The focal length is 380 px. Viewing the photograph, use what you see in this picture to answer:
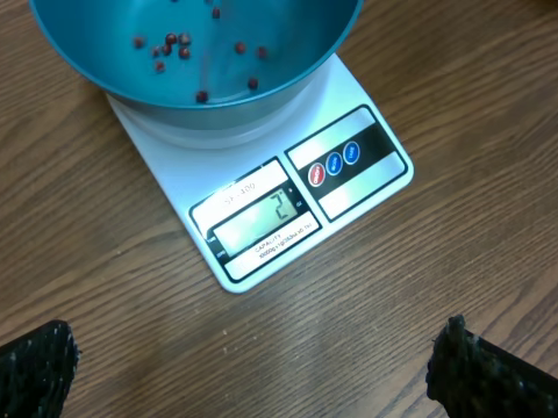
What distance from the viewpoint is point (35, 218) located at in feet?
0.81

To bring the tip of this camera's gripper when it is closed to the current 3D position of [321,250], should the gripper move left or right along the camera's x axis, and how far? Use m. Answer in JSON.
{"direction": "right", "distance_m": 0.034}

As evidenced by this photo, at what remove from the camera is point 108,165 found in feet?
0.85

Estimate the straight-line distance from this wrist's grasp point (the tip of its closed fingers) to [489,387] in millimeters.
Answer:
51

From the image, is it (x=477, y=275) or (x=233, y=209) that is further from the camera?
(x=477, y=275)

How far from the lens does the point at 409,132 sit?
28.3 cm

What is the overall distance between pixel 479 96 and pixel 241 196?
0.20m

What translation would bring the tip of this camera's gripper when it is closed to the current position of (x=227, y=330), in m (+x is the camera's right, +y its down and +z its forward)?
(-0.028, 0.044, 0.146)

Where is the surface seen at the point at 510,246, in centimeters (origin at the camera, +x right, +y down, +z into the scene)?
(16.1, 2.6, 26.9)

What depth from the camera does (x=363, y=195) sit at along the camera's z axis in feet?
0.83

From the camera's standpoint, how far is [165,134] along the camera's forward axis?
227mm

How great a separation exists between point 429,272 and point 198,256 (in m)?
0.16

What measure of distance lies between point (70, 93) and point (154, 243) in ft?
0.43

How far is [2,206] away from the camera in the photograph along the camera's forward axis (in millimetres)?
246

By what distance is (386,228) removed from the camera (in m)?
0.27

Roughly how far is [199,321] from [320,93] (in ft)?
0.56

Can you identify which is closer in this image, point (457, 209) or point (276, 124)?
point (276, 124)

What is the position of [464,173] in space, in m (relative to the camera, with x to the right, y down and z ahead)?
(0.134, -0.026, 0.279)

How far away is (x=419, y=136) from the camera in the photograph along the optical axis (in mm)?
283

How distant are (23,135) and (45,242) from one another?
0.08 metres

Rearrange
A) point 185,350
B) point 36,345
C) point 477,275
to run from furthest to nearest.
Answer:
point 477,275
point 185,350
point 36,345

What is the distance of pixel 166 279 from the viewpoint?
0.802ft

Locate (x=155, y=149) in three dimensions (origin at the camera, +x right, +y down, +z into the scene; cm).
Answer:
(-8.0, -3.9, 24.1)

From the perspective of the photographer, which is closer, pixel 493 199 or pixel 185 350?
pixel 185 350

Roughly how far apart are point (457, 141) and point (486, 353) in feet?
0.78

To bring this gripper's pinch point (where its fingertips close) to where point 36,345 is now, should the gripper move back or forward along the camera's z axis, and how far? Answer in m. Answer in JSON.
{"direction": "back", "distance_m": 0.017}

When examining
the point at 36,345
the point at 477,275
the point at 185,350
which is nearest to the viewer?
the point at 36,345
